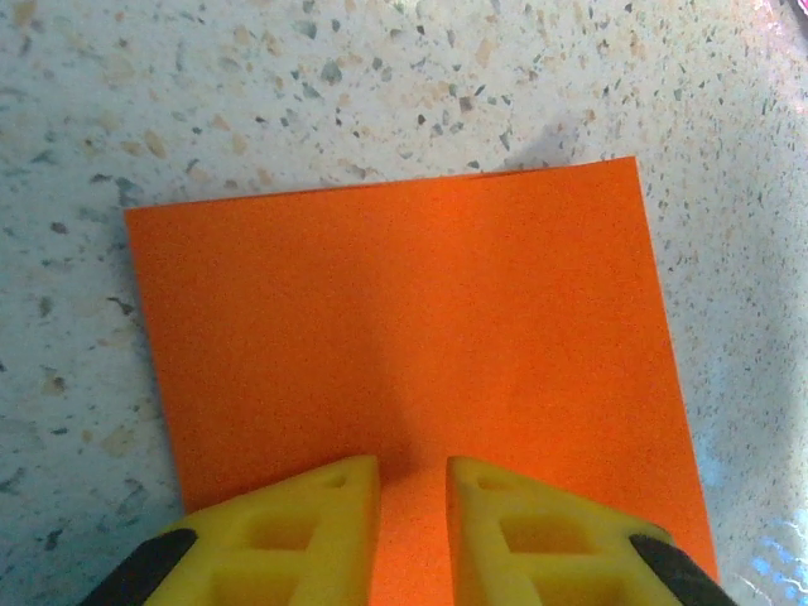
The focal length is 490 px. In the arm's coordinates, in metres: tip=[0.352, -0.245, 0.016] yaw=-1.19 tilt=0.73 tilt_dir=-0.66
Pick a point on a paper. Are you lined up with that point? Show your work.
Paper: at (404, 328)
Spot straight below the gripper: (405, 479)
Gap right in the image ~ 0.001 m
Gap up in the image ~ 0.029 m
Image right, in the arm's axes = (cos(yaw), sin(yaw)) = (cos(-1.19), sin(-1.19)) = (0.372, -0.928)
Image up, in the arm's axes = (-sin(yaw), cos(yaw)) = (0.928, 0.372)
Move = gap right * image right + gap up * image up = 0.001 * (0.372, -0.928) + 0.029 * (0.928, 0.372) = (0.027, 0.010) m
Target = tip + move = (0.352, -0.245) + (0.027, 0.010) = (0.379, -0.235) m
Length of the move = sqrt(0.027**2 + 0.010**2) = 0.029 m
Lined up (within 0.02 m)? 0.029 >= 0.02, so no
